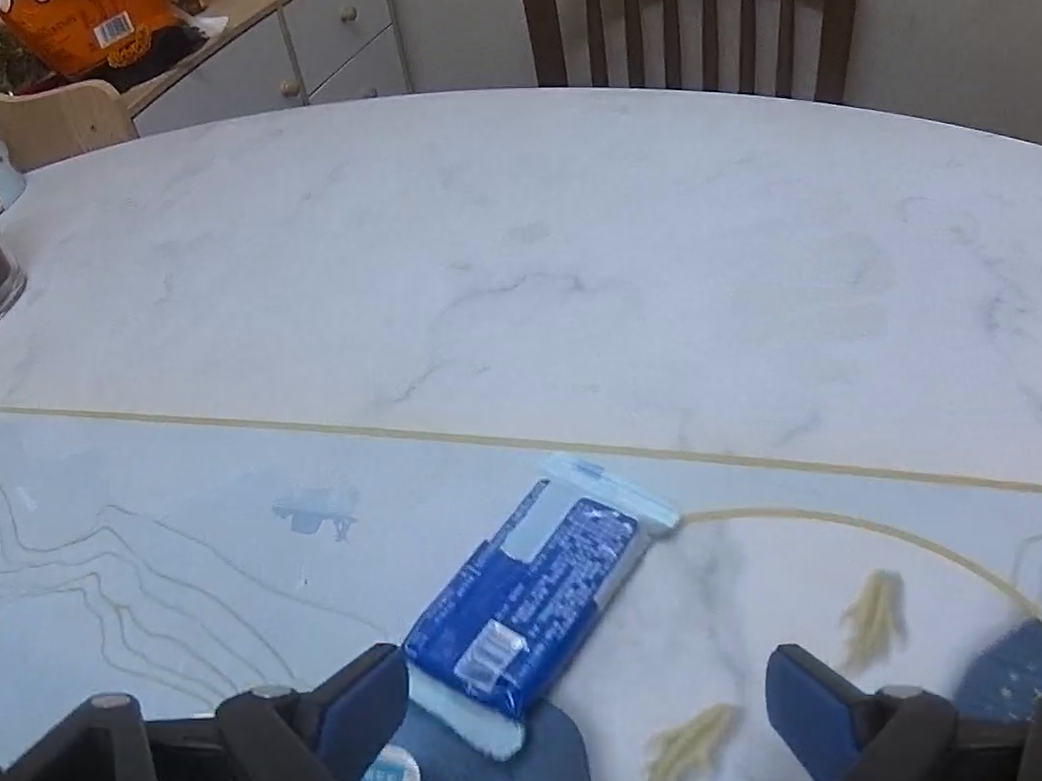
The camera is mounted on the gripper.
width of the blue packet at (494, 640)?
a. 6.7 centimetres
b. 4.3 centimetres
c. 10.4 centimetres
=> b. 4.3 centimetres
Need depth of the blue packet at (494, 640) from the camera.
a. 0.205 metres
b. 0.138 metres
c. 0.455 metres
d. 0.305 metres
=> a. 0.205 metres
